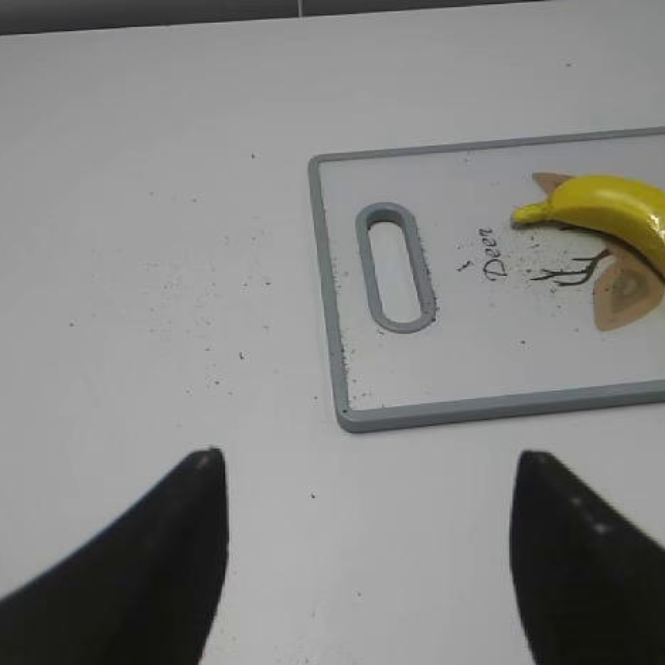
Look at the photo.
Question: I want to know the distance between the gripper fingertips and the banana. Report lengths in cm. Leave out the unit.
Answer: 36.0

